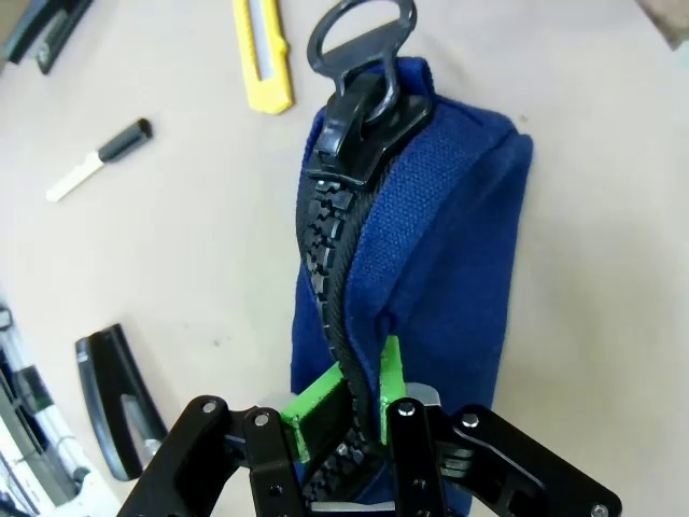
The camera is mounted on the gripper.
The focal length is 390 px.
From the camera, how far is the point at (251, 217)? approximately 208 mm
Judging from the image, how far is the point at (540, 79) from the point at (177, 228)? approximately 216 mm
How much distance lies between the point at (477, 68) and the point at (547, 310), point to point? approximately 116 mm
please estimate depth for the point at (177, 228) approximately 227 mm
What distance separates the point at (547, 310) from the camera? approximately 165 mm
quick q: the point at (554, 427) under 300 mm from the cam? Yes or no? yes
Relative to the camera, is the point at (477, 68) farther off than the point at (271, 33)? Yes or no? no
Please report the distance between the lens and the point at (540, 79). approximately 147 mm
